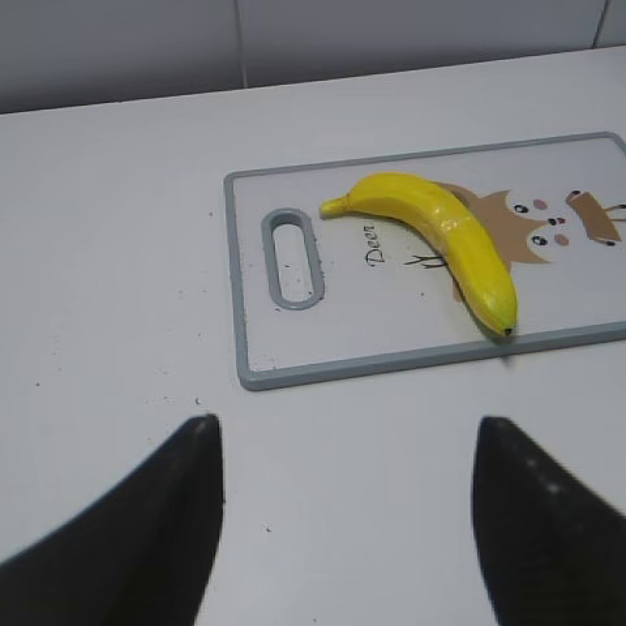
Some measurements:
Where is the board at x=308, y=354 left-right relative to the gripper fingers, and how far? Answer in m. Just the number. Count right as positive. -> -0.023
how far do I still have to push forward to be even with the board at x=308, y=354
Answer in m. Just the number. -> 0.291
